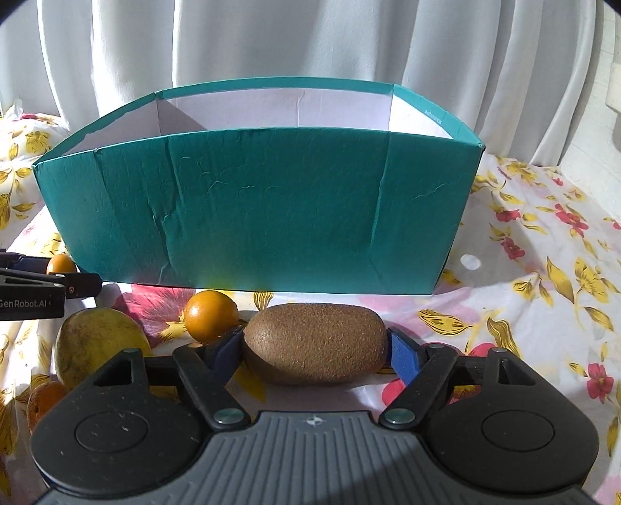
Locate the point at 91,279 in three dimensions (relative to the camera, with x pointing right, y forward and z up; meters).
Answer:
(-0.158, 0.160, -0.012)

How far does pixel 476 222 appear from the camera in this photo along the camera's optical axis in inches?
10.02

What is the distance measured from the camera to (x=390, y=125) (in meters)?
0.291

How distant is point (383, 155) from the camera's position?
4.76 inches

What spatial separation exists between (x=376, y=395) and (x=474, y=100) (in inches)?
17.92

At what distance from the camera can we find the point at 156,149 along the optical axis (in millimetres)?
116

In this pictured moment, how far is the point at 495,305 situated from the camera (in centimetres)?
18.1

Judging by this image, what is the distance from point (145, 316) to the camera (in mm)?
167

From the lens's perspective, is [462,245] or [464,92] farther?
[464,92]

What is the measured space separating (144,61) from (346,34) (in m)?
0.302

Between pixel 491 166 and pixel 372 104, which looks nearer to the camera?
pixel 372 104

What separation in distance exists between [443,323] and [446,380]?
0.109 meters

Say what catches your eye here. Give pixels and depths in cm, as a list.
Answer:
- brown kiwi (316, 341): 11.4 cm
- box (255, 217): 14.4 cm
- cloth (542, 279): 20.1 cm
- yellow-green mango (99, 345): 9.4 cm

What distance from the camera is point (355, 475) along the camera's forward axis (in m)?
0.040

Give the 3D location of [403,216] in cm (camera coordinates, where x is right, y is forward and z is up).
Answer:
(4.5, 14.4, 2.3)

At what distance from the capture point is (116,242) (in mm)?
157

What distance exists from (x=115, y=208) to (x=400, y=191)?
0.158 meters

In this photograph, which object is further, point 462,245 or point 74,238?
point 462,245
